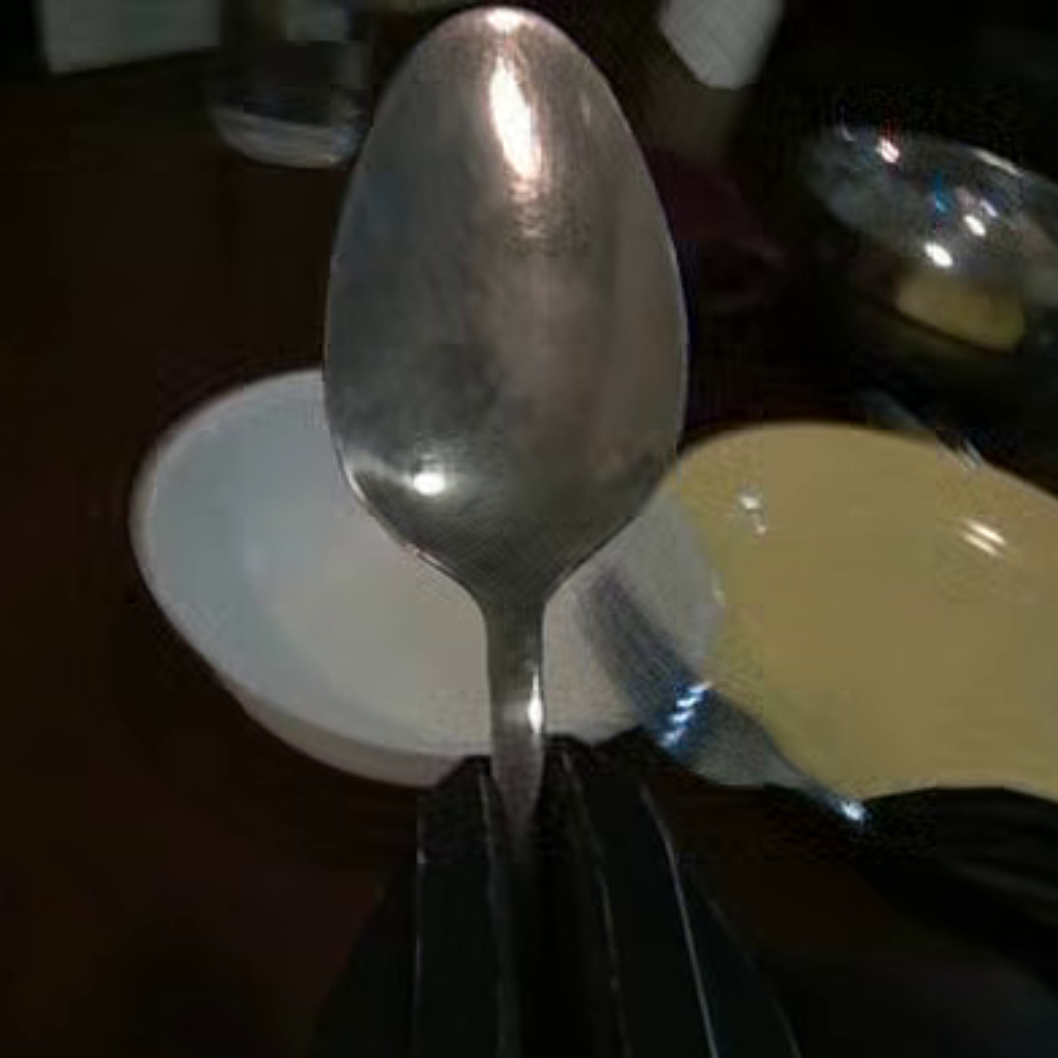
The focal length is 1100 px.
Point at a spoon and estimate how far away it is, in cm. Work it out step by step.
Pixel: (504, 326)
Opposite edges: (330, 427), (673, 440)
Apparent size = sqrt((673 - 330)**2 + (440 - 427)**2) = 343 px
Actual size ~ 3.9 cm
Distance = focal length * actual size / apparent size = 1100 * 3.9 / 343 = 12.5 cm
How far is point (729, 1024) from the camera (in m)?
0.072
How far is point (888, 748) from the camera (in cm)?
33.3
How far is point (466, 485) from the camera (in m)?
0.118
